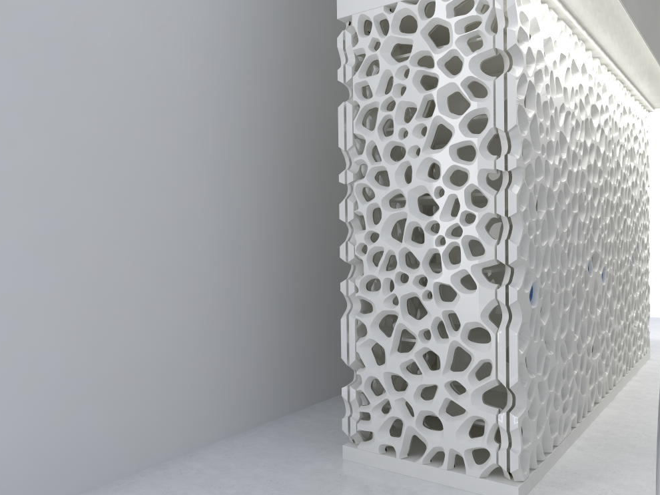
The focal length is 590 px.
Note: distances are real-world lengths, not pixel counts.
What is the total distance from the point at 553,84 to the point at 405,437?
260 cm

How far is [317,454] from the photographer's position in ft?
14.1

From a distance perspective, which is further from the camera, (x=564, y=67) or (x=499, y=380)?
(x=564, y=67)

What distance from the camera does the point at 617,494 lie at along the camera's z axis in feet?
11.8

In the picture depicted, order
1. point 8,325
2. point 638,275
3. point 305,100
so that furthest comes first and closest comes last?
1. point 638,275
2. point 305,100
3. point 8,325

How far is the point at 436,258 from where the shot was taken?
476 centimetres

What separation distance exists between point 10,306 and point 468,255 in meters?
2.69

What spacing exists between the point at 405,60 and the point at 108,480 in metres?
3.43

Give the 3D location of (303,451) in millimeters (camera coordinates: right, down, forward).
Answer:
(-198, 1510, 4367)

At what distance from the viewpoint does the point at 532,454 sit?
3.72 m

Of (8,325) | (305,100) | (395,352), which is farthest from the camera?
(305,100)

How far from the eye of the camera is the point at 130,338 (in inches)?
156

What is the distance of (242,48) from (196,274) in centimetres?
189

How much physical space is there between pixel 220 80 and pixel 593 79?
3.11 meters

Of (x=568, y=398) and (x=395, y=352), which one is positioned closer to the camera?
(x=395, y=352)

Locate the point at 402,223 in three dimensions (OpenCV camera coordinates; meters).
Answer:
(0.58, -0.19, 4.72)

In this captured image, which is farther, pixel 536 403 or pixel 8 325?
pixel 536 403

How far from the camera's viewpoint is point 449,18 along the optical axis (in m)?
3.67

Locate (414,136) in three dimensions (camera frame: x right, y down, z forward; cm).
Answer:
(55, -72, 382)

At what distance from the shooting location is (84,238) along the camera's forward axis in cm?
369

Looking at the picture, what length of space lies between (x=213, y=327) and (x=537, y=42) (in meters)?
3.04

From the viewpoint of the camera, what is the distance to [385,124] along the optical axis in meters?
4.08

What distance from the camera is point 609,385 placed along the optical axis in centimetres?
564
